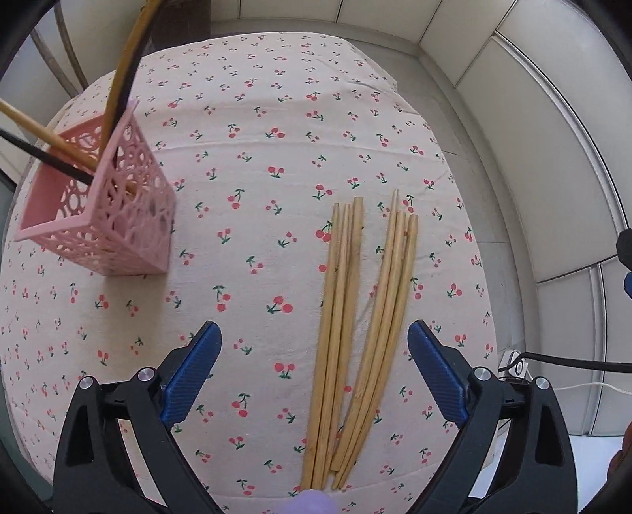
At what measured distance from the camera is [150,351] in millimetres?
138

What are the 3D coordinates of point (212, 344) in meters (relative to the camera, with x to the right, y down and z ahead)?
(-0.046, 0.038, 0.097)

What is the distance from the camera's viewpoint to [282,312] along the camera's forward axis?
0.164 m

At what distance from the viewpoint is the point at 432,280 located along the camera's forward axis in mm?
191

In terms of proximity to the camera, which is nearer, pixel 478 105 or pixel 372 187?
pixel 372 187

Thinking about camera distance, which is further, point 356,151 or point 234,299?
point 356,151

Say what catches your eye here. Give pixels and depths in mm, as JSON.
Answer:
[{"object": "pink basket", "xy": [111, 214], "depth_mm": 83}, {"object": "cherry-print cloth", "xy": [257, 119], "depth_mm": 205}]

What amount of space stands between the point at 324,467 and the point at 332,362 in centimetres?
8.6

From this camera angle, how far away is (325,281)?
0.174 m

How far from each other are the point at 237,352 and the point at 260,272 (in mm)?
59

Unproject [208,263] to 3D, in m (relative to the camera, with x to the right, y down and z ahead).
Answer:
(-0.078, 0.004, 0.165)

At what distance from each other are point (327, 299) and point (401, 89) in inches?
34.50

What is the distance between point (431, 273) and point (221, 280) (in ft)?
0.551

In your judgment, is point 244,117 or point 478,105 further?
point 478,105

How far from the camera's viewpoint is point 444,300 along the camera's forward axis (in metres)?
0.188

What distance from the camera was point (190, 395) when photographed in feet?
0.233

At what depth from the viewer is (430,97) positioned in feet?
2.341

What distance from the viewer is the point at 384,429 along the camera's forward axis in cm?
15.0
